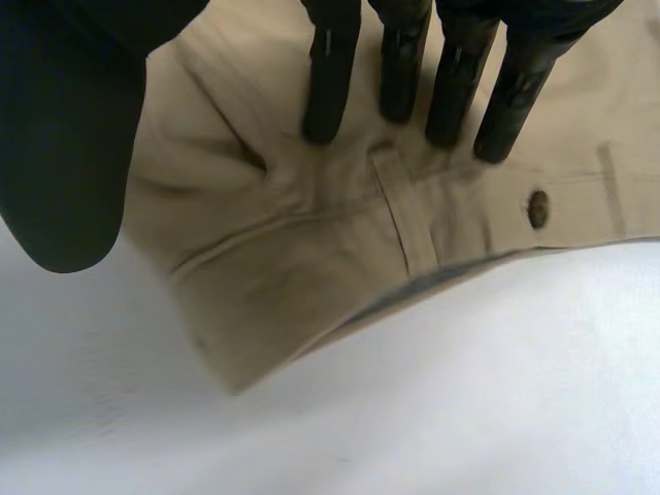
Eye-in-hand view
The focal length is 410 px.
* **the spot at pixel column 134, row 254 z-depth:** 13 cm.
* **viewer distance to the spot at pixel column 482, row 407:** 19 cm.
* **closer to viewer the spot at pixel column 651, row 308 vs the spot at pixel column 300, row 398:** The spot at pixel column 300, row 398.
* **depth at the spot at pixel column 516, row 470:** 19 cm.
